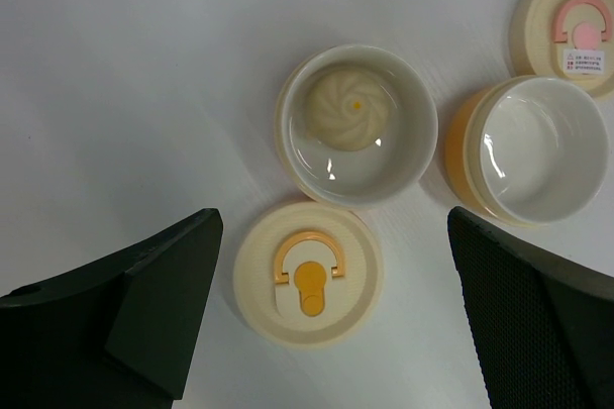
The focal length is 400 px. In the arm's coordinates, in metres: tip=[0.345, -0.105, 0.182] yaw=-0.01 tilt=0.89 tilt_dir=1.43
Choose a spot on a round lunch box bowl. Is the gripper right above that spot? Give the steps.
Round lunch box bowl: pixel (360, 179)
Where the gripper would land: (301, 195)
Gap right in the image ≈ 0.046 m
Gap up in the image ≈ 0.011 m
Image right, in the arm's axes = (cos(yaw), sin(yaw)) = (cos(-0.01), sin(-0.01)) = (1.000, -0.010)
Image up, in the arm's axes = (-sin(yaw), cos(yaw)) = (0.010, 1.000)
Move = gap right × image right + gap up × image up = 0.046 × (1.000, -0.010) + 0.011 × (0.010, 1.000) = (0.046, 0.011) m
Target = tip + move = (0.345, -0.105) + (0.046, 0.011) = (0.391, -0.094) m
Distance to move = √(0.046² + 0.011²) = 0.047 m
Lined up (within 0.02 m)? 0.047 ≥ 0.02, so no
